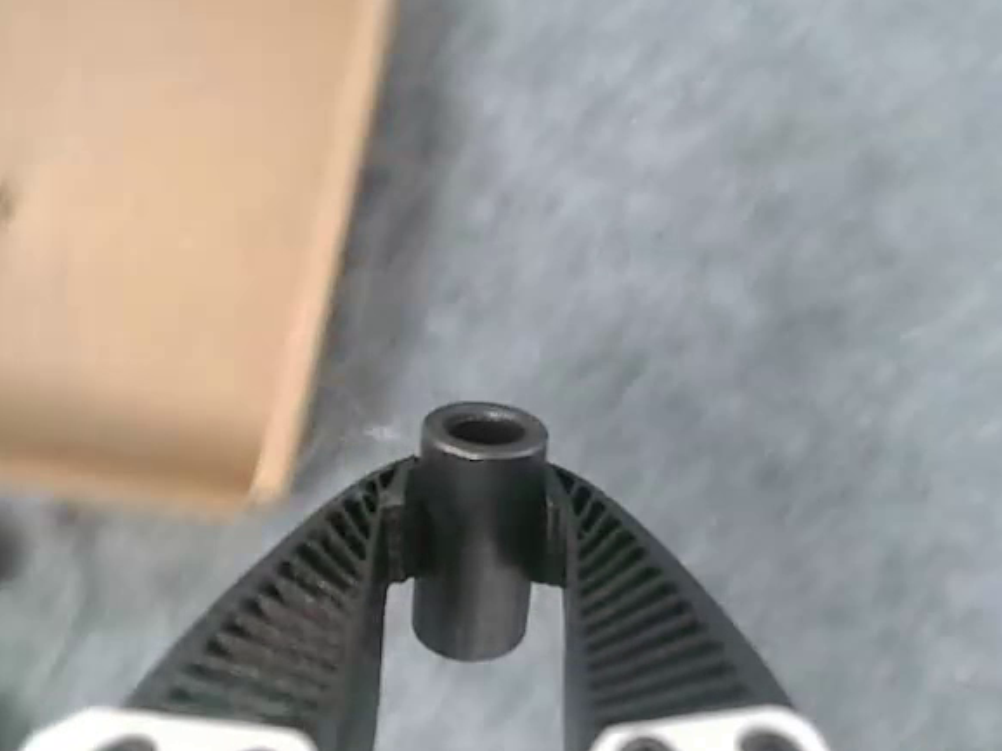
Q: The black sleeve at x=479, y=542 — how long is it, in mm?
A: 38 mm
Q: Width of the black sleeve at x=479, y=542 please. (in mm)
A: 22 mm
Q: Tell me the distance from the viewpoint to the black sleeve at x=479, y=542. (in mm)
A: 110 mm
